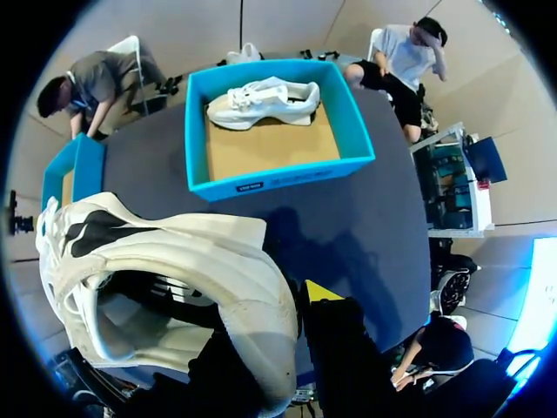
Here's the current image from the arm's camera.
The spot at pixel column 239, row 105 sits 36.1 centimeters from the camera.
The spot at pixel column 164, row 191 sits 39.7 centimeters from the camera.
The spot at pixel column 144, row 139 sits 38.9 centimeters from the camera.
The spot at pixel column 385, row 78 sits 84.5 centimeters from the camera.
